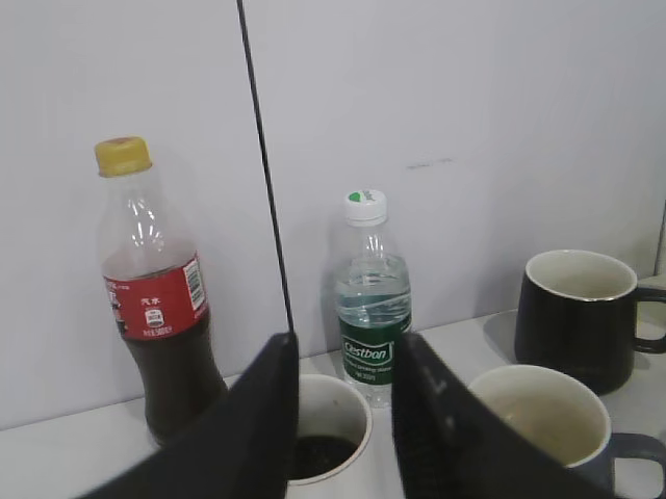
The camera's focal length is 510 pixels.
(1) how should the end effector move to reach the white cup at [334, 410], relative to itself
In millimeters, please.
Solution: left: 3, then down: 147, then forward: 164
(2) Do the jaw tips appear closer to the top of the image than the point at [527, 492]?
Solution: yes
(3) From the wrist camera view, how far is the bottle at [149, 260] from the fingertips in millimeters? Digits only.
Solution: 242
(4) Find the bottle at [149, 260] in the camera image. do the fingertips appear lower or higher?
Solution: lower
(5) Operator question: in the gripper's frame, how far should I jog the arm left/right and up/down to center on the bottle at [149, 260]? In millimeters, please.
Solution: left: 122, then down: 60
